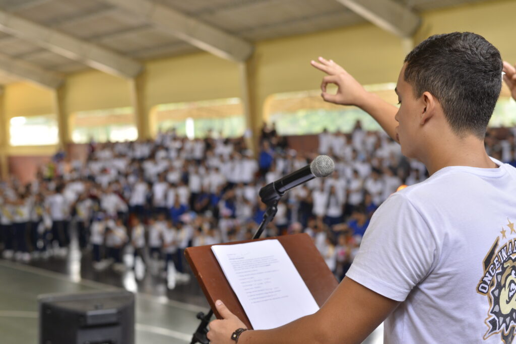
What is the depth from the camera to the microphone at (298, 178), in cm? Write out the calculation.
Edges: (261, 200), (333, 159)
Actual size across the line of sight ≈ 25.9 cm
Apparent size = √((333 − 261)² + (200 − 159)²) = 83 px
Focal length ≈ 530 px
Depth = focal length × actual size / apparent size = 530 × 25.9 / 83 = 165.4 cm
